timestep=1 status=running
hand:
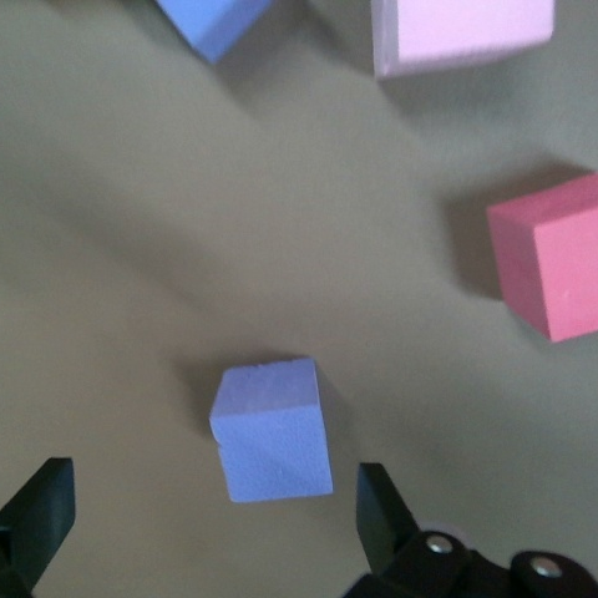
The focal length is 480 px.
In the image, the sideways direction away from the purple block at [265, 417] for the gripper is left.
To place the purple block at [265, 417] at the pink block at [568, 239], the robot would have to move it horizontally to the right in the image.
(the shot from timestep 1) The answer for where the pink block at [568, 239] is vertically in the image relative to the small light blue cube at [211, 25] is down.
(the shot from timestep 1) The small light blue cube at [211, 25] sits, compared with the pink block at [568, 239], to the left in the photo.
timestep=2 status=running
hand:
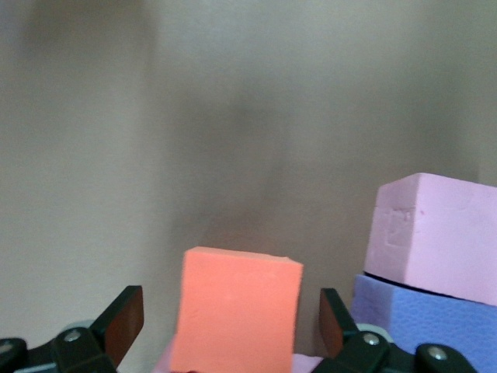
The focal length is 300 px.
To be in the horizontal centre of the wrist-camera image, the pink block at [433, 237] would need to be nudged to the left.
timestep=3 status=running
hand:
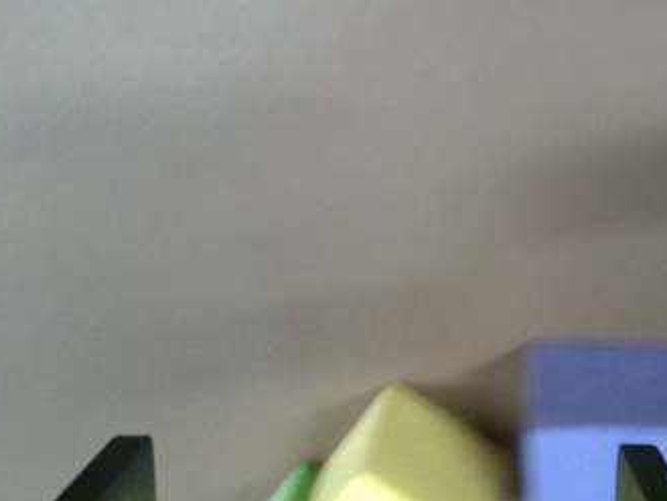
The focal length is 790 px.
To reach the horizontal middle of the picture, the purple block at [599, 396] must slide left.
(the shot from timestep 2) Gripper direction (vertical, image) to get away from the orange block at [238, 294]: down.
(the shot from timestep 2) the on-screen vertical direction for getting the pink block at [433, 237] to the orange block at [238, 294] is down
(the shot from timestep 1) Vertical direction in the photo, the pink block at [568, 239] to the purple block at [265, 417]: down.
